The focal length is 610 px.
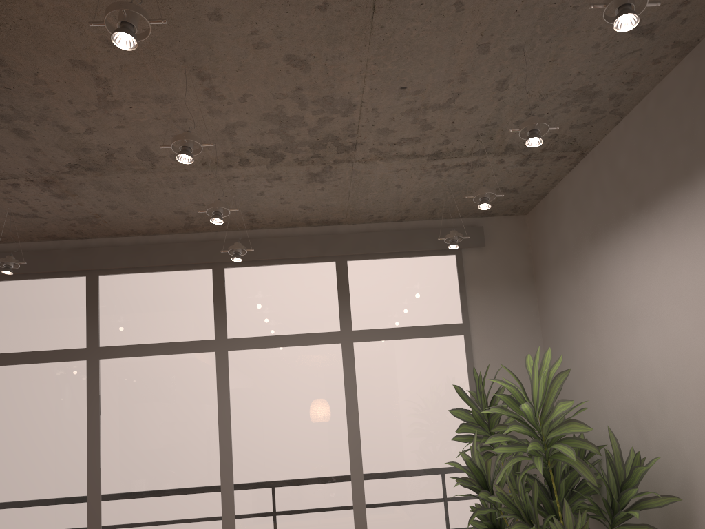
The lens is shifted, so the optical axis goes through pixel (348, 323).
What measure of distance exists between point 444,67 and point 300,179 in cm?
146

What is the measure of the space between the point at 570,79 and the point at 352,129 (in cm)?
117

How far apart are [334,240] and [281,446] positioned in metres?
1.73

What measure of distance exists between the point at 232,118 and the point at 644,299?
251 centimetres

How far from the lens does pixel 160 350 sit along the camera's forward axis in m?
4.89

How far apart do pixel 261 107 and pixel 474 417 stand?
2558 millimetres

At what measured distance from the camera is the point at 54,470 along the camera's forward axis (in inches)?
185

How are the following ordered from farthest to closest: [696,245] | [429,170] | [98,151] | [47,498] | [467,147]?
[47,498] > [429,170] > [467,147] > [98,151] > [696,245]

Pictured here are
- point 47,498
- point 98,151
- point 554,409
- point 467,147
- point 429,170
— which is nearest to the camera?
point 554,409

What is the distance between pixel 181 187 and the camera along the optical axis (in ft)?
13.4

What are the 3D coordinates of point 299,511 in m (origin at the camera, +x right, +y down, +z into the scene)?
(-0.38, 1.47, 4.74)

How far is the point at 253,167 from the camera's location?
12.7ft

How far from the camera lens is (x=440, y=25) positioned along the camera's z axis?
2.59 metres

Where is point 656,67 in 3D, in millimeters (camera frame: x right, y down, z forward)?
(1542, -1281, 3037)

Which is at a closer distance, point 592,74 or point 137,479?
point 592,74

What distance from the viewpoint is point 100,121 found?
10.4ft

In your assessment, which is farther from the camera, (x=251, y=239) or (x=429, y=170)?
(x=251, y=239)

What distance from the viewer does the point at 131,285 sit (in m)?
4.97

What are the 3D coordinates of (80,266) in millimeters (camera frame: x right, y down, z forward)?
(-2166, -465, 4927)

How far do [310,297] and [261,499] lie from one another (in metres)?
1.65

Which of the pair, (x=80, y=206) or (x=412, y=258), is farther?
(x=412, y=258)

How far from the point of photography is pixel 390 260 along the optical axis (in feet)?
16.7

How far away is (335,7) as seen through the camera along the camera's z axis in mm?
2426
